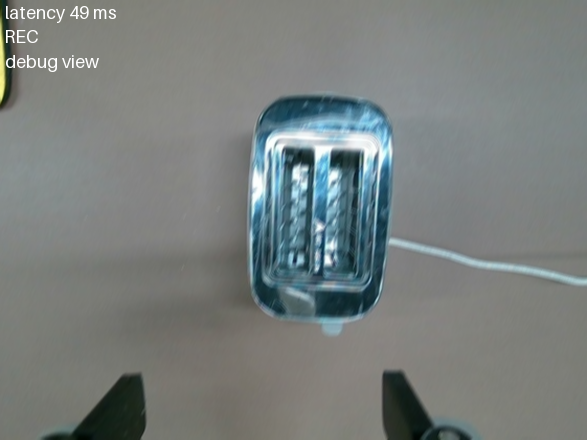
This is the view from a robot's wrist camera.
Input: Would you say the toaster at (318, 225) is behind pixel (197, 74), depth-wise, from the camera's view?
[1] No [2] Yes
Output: [1] No
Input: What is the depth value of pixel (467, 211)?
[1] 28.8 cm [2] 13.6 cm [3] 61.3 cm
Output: [3] 61.3 cm
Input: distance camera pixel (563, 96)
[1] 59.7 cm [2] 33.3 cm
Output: [1] 59.7 cm
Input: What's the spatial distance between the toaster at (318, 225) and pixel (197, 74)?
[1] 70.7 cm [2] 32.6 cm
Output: [2] 32.6 cm
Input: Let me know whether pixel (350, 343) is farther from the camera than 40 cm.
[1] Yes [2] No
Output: [1] Yes
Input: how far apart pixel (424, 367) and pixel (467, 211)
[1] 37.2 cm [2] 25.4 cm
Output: [2] 25.4 cm
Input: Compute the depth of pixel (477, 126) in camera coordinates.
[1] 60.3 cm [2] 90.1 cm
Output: [1] 60.3 cm
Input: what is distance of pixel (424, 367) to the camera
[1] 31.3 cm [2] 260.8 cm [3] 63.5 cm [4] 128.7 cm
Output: [3] 63.5 cm
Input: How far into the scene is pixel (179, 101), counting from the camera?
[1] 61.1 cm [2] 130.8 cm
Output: [1] 61.1 cm
